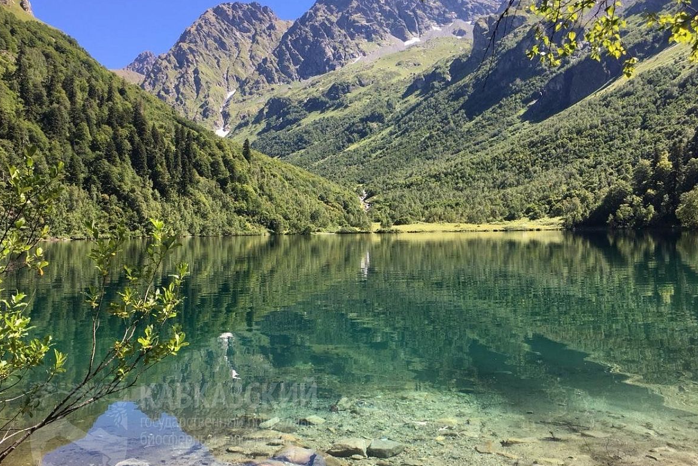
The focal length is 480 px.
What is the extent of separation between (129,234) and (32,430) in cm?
282

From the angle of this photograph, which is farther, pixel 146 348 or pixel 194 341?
pixel 194 341

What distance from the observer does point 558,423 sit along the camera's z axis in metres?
15.3

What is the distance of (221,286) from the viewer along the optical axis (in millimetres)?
49320

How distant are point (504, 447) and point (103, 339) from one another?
77.4 ft

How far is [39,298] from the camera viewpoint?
4051 cm

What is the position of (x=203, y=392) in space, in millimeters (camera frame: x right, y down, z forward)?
(-5916, 6483, 19573)

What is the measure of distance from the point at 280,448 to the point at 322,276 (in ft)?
145

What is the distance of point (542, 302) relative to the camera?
3733cm

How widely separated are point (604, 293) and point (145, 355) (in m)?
41.3

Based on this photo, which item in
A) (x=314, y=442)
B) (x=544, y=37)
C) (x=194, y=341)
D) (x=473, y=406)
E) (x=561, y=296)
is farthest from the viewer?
(x=561, y=296)

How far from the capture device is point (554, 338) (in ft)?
87.7

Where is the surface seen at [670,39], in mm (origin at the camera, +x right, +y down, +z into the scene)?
(3721, -2242, 5547)

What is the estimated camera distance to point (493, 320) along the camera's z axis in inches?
1258

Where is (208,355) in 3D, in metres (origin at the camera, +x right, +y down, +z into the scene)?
(-7.37, 6.44, 25.22)

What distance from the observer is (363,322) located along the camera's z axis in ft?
107

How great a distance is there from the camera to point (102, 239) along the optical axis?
6.81 metres

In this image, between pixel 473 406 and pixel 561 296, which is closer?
pixel 473 406

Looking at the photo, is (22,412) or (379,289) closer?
(22,412)

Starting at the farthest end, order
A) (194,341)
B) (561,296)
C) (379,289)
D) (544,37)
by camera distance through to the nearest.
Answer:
(379,289) → (561,296) → (194,341) → (544,37)

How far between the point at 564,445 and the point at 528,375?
23.2ft

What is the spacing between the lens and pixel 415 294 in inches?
1713

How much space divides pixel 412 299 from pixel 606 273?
2586cm
